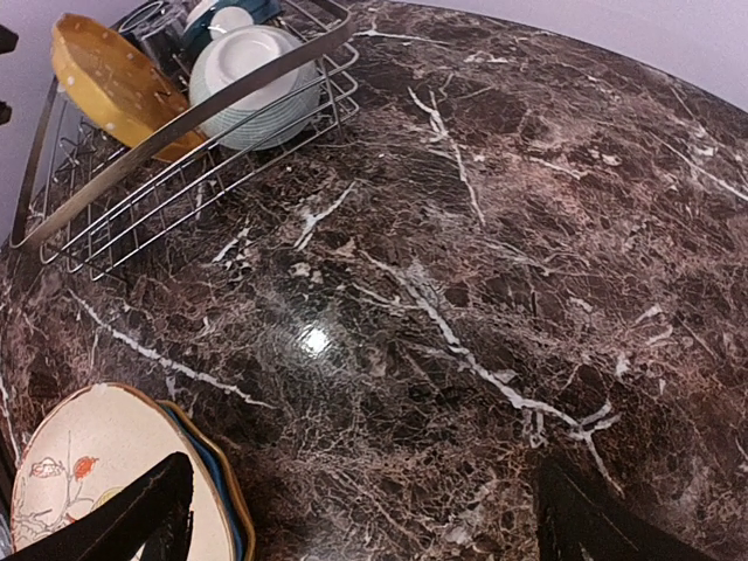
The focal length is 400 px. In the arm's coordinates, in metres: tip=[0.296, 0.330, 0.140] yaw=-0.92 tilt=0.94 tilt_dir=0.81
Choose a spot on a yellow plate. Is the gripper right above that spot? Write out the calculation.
Yellow plate: pixel (115, 84)
Spot straight below the gripper: (415, 477)
Offset right in the picture ≈ -0.189 m
Offset up in the picture ≈ 0.242 m
Picture right, in the arm's axes = (cos(yaw), sin(yaw)) = (cos(-0.92), sin(-0.92)) = (0.606, -0.796)
Picture up, in the arm's axes = (-sin(yaw), cos(yaw)) = (0.796, 0.606)
Move = offset right × picture right + offset up × picture up = -0.189 × (0.606, -0.796) + 0.242 × (0.796, 0.606) = (0.078, 0.297) m
New position = tip + move = (0.296, 0.330) + (0.078, 0.297) = (0.374, 0.627) m
Distance to move = √(0.078² + 0.297²) = 0.307 m
Lined up (within 0.02 m)? 0.307 ≥ 0.02, so no
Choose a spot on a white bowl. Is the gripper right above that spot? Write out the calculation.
White bowl: pixel (242, 49)
Spot straight below the gripper: (415, 477)
Offset right in the picture ≈ -0.093 m
Offset up in the picture ≈ 0.264 m
Picture right, in the arm's axes = (cos(yaw), sin(yaw)) = (cos(-0.92), sin(-0.92)) = (0.606, -0.796)
Picture up, in the arm's axes = (-sin(yaw), cos(yaw)) = (0.796, 0.606)
Move = offset right × picture right + offset up × picture up = -0.093 × (0.606, -0.796) + 0.264 × (0.796, 0.606) = (0.154, 0.234) m
New position = tip + move = (0.296, 0.330) + (0.154, 0.234) = (0.450, 0.564) m
Distance to move = √(0.154² + 0.234²) = 0.280 m
Lined up (within 0.02 m)? 0.280 ≥ 0.02, so no
